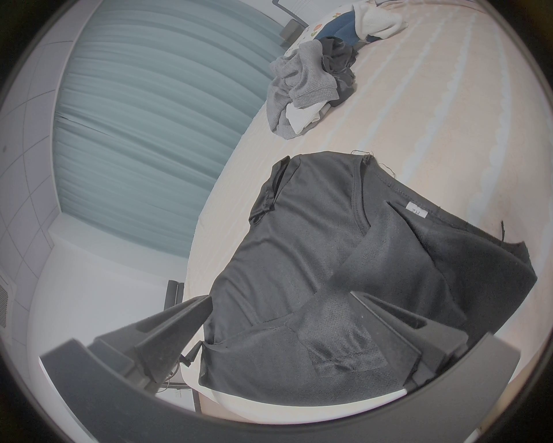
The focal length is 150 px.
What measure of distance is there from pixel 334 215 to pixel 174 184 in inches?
73.74

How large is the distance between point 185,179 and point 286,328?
1.800 m

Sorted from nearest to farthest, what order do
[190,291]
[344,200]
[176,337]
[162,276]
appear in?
1. [176,337]
2. [344,200]
3. [190,291]
4. [162,276]

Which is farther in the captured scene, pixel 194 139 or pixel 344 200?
pixel 194 139

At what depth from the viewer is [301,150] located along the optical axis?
289 mm

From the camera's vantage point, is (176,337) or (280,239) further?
(280,239)

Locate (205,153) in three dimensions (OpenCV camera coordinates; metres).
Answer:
(-0.737, -0.703, 1.388)

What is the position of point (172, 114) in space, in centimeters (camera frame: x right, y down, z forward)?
(-97.9, -100.2, 103.9)

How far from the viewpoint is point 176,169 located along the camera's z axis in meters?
1.399

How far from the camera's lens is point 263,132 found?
580mm

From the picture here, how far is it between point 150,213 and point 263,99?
1957mm

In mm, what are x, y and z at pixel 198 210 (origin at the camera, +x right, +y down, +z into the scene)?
(-1009, -140, 1814)

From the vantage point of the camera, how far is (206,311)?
0.272 feet

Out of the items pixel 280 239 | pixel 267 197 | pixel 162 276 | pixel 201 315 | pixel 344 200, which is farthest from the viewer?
pixel 162 276

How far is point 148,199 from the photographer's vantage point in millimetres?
1518

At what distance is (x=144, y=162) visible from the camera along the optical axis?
48.35 inches

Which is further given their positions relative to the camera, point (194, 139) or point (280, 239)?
point (194, 139)

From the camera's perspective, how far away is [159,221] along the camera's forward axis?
1763 mm

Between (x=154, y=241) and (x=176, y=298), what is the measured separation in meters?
0.951

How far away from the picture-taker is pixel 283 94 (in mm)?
295

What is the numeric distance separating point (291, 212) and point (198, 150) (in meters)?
1.554

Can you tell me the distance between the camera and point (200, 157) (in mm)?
1401

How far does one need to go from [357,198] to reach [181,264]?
278.4 centimetres
